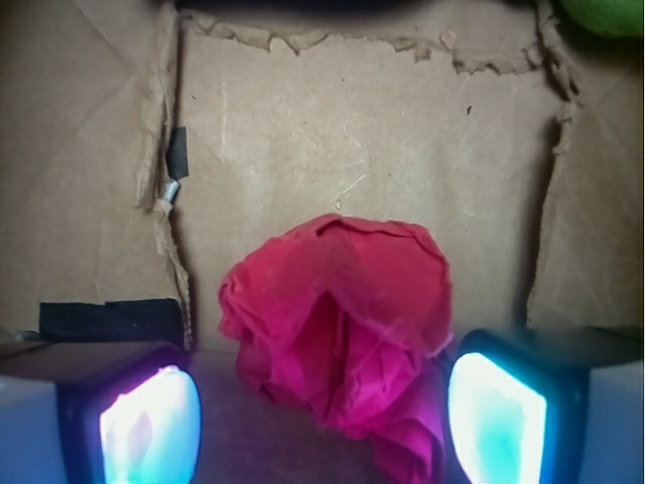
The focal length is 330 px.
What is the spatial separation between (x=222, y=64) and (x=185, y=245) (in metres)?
0.05

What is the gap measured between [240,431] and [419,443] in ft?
0.18

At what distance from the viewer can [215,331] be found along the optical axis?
3.71 inches

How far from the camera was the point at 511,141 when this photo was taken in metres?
0.09

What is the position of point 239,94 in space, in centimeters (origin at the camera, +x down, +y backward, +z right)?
(-4.2, -9.0, -1.8)

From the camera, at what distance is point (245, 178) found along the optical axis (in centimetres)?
9.2

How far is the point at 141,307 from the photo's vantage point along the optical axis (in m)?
0.09

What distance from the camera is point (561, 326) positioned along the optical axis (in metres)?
0.09

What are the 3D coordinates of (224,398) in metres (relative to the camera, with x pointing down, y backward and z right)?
(0.043, -0.093, -0.023)

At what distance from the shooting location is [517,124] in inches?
3.42

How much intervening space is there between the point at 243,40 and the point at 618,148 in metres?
0.11

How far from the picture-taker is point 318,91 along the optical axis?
89 millimetres

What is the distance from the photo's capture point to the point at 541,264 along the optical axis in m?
0.09

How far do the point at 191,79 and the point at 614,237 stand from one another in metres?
0.12

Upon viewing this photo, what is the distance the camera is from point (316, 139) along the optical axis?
90 mm

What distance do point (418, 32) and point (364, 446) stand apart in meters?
0.11

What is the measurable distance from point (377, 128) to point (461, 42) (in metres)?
0.03

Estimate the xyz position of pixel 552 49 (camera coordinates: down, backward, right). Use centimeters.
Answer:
(-5.3, -8.2, 6.7)
